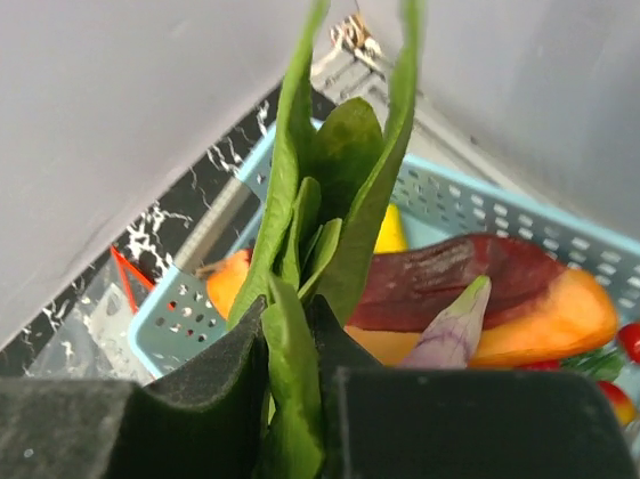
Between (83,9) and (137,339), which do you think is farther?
(83,9)

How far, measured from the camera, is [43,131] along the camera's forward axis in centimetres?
40.2

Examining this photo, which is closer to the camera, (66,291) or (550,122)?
(550,122)

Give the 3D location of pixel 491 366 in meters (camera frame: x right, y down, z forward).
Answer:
(0.090, 0.067, 0.234)

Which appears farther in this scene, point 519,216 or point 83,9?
point 83,9

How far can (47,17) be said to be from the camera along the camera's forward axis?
1.152 feet

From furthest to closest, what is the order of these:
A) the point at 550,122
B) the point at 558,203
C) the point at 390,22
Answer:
the point at 390,22
the point at 558,203
the point at 550,122

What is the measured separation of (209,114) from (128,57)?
101 mm

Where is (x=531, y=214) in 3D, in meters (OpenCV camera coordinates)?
(0.112, -0.013, 0.240)

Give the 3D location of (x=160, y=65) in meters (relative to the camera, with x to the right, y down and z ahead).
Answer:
(-0.150, -0.164, 0.422)

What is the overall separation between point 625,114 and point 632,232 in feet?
0.313

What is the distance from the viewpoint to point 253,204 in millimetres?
351

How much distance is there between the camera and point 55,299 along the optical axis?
19.84 inches

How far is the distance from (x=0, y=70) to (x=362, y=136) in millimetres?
357

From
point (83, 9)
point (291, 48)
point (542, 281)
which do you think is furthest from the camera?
point (291, 48)

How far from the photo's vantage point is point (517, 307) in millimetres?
233

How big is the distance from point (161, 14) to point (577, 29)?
0.330 metres

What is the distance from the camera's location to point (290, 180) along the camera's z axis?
13.0cm

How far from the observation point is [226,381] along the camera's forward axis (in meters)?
0.076

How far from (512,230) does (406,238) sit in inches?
3.67

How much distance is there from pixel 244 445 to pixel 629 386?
0.260 metres

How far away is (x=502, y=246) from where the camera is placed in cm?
25.5

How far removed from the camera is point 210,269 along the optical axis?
0.332 meters
